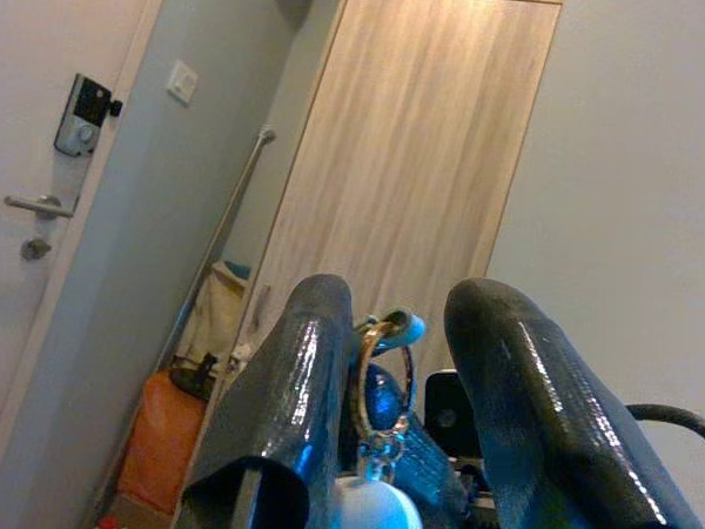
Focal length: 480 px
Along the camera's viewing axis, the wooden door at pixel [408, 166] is 38.6 inches out.
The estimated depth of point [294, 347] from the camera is 2.8 inches.
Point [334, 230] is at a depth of 39.8 inches.
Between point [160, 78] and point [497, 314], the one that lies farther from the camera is point [160, 78].
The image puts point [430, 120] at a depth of 38.4 inches.
